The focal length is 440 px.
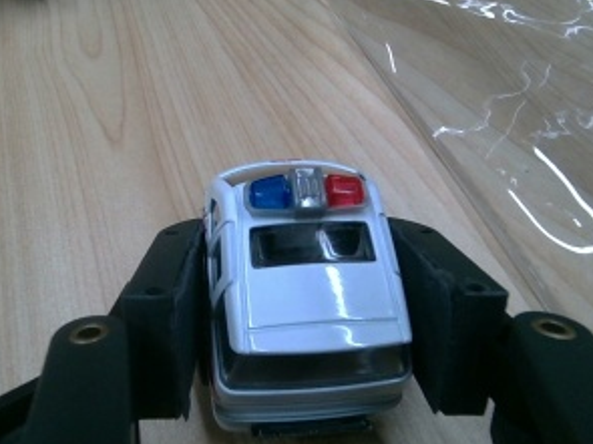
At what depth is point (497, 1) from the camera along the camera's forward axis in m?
0.191

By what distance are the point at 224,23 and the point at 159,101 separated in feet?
0.170

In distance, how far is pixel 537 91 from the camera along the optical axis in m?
0.161

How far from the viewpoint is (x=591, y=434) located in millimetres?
50

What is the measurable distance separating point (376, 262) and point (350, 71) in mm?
105

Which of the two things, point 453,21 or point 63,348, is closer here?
point 63,348

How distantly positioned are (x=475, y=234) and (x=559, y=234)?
0.023m

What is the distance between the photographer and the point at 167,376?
0.068m

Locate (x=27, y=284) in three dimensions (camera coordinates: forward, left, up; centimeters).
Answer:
(11.3, 7.3, -1.7)

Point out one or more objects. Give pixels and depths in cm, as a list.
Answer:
- white toy police car (312, 302): 7.5 cm

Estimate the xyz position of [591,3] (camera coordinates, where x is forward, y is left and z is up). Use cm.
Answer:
(19.1, -12.2, 9.1)

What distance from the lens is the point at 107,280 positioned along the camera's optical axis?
115mm

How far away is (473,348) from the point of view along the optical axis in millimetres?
71

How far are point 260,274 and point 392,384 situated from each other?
0.095ft

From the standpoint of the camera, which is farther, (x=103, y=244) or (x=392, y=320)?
(x=103, y=244)

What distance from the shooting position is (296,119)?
150 mm

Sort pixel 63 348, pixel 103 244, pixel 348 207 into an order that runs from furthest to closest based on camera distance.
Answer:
pixel 103 244 → pixel 348 207 → pixel 63 348

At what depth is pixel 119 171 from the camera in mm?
136
